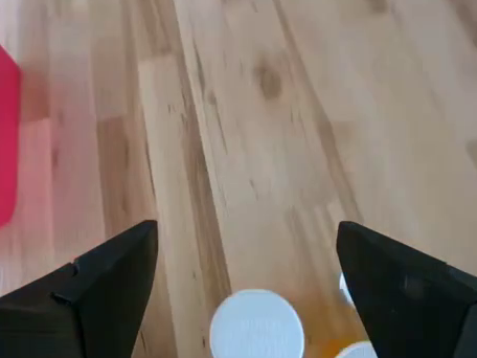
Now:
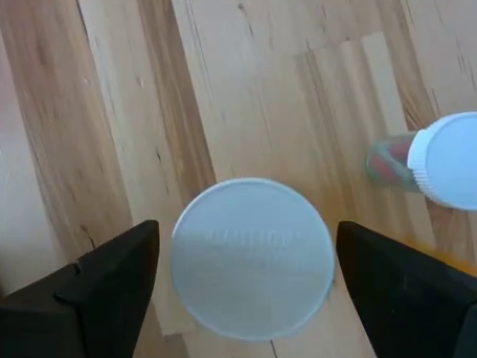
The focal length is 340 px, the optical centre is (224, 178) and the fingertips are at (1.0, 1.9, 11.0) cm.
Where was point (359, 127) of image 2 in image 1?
[328, 260]
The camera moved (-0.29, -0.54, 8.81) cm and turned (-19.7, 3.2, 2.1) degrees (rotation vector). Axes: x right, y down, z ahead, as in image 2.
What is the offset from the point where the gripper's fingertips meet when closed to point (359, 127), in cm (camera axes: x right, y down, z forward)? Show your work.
In image 1: (328, 260)
Lens distortion: small
Corrected for the turn = (328, 260) rotated by (19.7, -3.2, -2.1) degrees = (306, 138)
Shift in x = 306 − 359 = -53 px
Pixels from centre = 306 − 224 = 82 px
Depth = (focal length × move right − pixels from centre × move ahead) / shift = (340 × (-0.29) − 82 × 8.81) / (-53) = (-98.6 − 722.42) / (-53) = -821.02 / (-53) = 15.5 cm
Right of the camera = (x − centre x) × depth / focal length = (359 − 224) × 15.5 / 340 = 6.2 cm
Down from the camera = (y − centre y) × depth / focal length = (127 − 178) × 15.5 / 340 = -2.3 cm
Offset = (right, down, depth) − fingertips = (6.2, -2.3, 15.5) − (1.0, 1.9, 11.0) = (5.2, -4.2, 4.5) cm
Between the fingers? no
